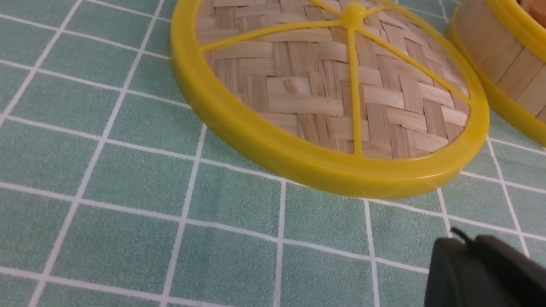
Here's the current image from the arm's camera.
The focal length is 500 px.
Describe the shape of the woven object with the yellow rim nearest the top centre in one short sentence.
It is round, with a thick circular rim.

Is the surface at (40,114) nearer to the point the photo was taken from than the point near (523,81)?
Yes

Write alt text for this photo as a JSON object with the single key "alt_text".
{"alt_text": "A woven lid with a yellow rim and yellow spokes on a green tiled surface, beside part of a matching yellow-edged container, with a dark gripper at the lower right."}

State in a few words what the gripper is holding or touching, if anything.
Nothing visible

